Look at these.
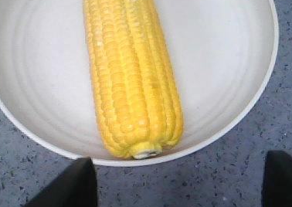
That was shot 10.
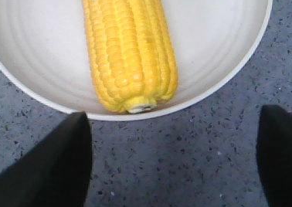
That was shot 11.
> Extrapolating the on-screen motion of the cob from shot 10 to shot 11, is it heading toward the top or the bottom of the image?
the top
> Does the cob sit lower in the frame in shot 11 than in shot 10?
no
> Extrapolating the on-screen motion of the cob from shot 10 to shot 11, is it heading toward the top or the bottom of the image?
the top
